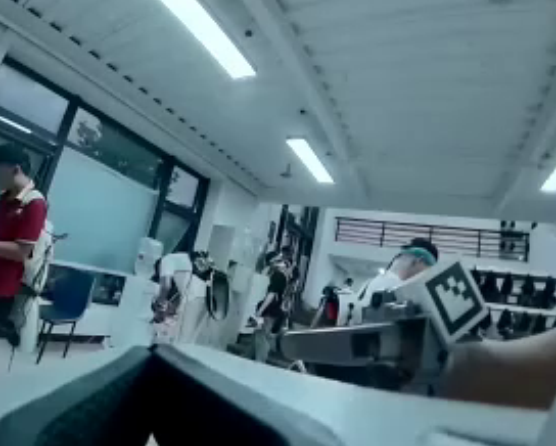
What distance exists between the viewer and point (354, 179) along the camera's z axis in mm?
4181

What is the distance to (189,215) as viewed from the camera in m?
4.60

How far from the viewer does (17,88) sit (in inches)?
79.71

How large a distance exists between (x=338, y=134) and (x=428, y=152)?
109.8cm

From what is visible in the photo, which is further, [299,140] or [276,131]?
[276,131]

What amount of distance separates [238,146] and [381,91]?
210.1 centimetres

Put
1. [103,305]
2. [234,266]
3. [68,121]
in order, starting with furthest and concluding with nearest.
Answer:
[234,266] → [103,305] → [68,121]

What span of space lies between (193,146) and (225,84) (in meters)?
1.32

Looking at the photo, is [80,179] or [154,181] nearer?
[80,179]

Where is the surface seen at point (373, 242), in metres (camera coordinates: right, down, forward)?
(1.511, 0.309, 5.200)

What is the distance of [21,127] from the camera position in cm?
211.3

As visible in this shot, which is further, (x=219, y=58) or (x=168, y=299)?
(x=168, y=299)

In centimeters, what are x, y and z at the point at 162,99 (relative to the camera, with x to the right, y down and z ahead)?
(-123.3, -142.1, 316.2)

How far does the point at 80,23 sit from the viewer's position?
1944mm

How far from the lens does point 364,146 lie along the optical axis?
11.911ft

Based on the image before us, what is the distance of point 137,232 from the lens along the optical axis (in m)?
3.74

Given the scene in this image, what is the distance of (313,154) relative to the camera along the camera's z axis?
10.827ft

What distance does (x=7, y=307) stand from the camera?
114.9 centimetres

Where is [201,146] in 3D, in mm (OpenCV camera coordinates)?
(-1004, -1056, 4076)

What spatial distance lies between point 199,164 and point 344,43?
278.6 centimetres

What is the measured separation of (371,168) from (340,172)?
0.41 metres

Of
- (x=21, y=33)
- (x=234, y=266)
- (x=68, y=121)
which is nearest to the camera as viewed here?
(x=21, y=33)

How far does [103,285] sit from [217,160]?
7.869 ft
